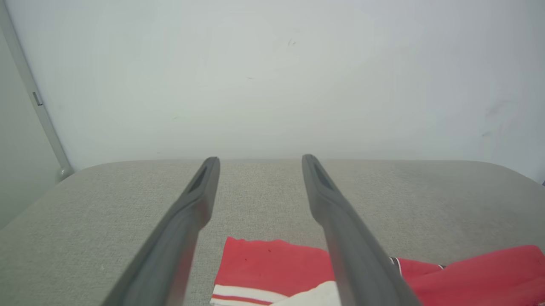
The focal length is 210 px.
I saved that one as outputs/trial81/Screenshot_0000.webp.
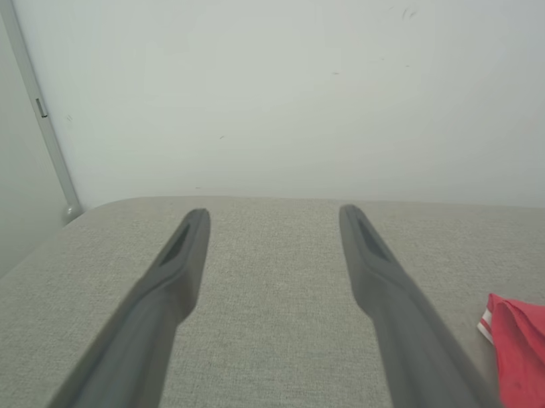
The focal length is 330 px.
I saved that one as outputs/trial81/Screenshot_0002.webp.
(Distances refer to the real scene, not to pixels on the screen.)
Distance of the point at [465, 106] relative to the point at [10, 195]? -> Around 80.9 cm.
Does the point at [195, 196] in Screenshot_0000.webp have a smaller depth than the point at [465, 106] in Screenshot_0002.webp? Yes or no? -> Yes.
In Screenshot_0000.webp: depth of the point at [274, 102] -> Around 58.9 cm.
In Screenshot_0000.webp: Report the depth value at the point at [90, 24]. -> Around 46.6 cm.
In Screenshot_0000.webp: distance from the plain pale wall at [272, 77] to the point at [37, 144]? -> Around 65.1 cm.
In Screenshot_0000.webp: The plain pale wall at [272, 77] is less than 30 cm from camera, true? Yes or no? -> No.
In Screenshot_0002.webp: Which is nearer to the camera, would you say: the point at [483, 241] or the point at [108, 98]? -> The point at [483, 241].
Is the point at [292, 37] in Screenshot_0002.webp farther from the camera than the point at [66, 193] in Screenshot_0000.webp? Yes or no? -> Yes.
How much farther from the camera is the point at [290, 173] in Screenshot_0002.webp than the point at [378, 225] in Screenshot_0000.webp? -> 33.8 cm.
